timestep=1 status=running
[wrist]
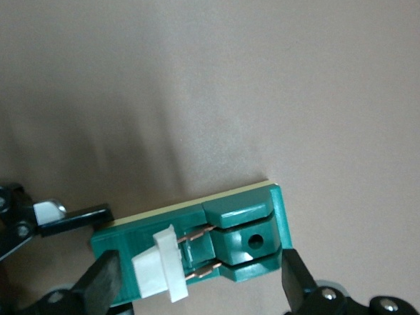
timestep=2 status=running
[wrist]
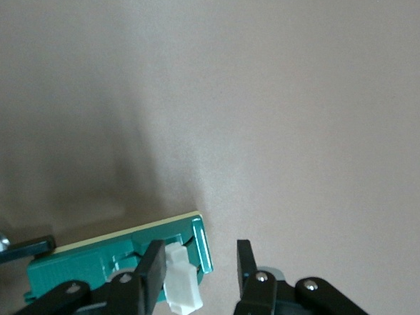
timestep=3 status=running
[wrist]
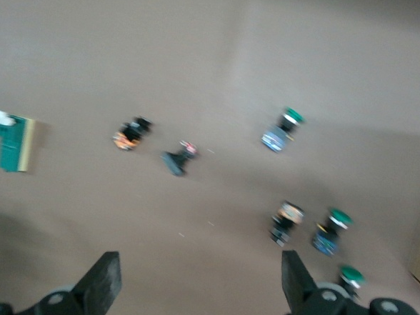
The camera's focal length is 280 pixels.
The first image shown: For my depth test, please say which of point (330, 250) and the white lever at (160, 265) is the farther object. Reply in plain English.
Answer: Point (330, 250) is deeper.
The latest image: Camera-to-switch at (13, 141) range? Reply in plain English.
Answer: Roughly 59.8cm from the viewpoint.
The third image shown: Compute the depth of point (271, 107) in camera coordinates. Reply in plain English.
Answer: Depth: 51.1cm.
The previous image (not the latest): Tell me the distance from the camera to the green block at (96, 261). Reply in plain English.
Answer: It's roughly 18.8cm from the lens.
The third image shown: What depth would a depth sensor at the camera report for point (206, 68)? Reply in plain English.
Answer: Point (206, 68) sits about 53.1cm away.
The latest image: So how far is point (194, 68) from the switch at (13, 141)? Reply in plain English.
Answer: About 42.0cm, straight-line.
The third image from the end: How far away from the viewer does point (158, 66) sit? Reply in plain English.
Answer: I'd say 18.6cm.
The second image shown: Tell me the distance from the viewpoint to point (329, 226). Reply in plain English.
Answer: About 25.8cm from the camera.
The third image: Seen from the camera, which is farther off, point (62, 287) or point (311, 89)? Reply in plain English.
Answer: Looks like point (62, 287).
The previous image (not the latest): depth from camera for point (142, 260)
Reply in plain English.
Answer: Roughly 13.9cm from the viewpoint.
